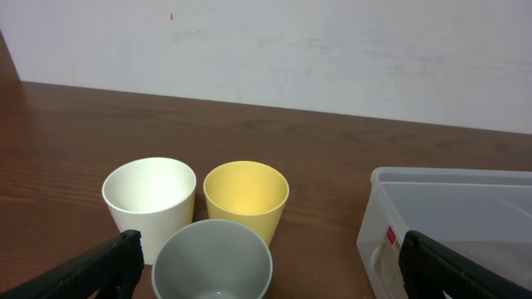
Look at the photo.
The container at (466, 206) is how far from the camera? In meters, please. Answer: 0.293m.
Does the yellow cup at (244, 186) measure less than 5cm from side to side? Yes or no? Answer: No.
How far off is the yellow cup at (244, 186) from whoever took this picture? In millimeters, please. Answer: 288mm.
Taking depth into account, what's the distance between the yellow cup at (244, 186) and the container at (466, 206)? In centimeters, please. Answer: 24.4cm.
